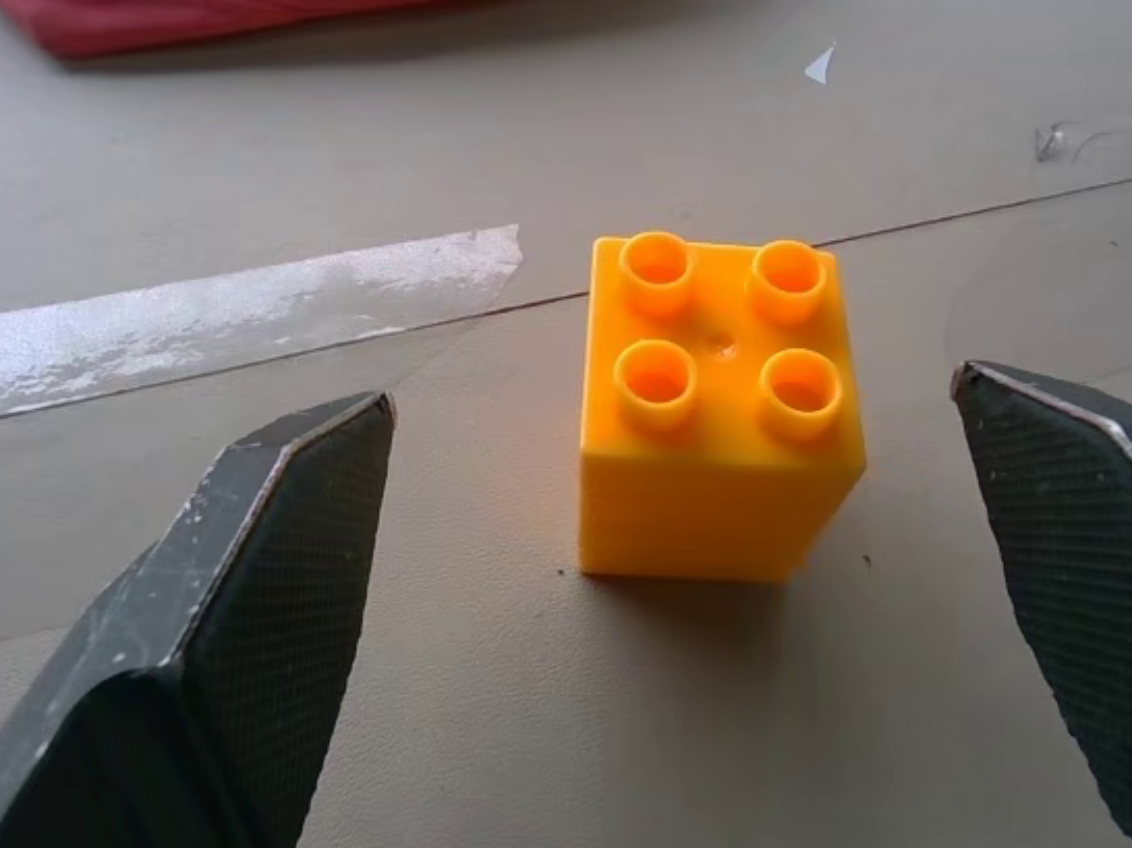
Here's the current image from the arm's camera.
the yellow cube max extent:
5 centimeters
the yellow cube width (real):
3 centimeters
the yellow cube distance to camera:
9 centimeters
